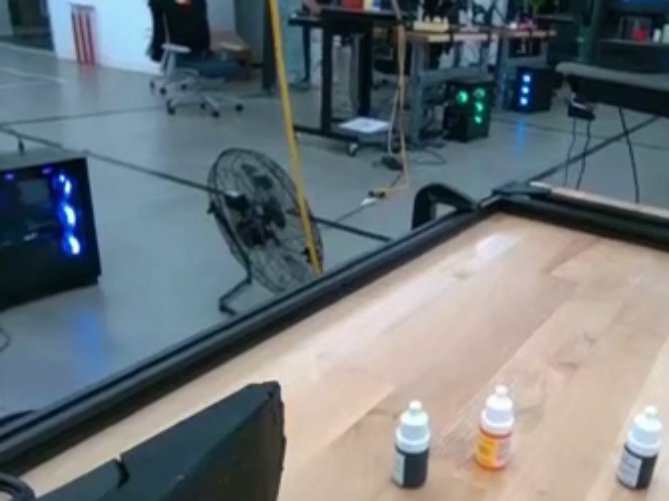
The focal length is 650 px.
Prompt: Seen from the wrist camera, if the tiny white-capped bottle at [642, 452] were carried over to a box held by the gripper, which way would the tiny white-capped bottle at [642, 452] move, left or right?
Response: left

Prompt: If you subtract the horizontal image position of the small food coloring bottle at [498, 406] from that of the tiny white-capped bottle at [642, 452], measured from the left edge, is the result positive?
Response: yes

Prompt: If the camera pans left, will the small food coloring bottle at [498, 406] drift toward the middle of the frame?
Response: no

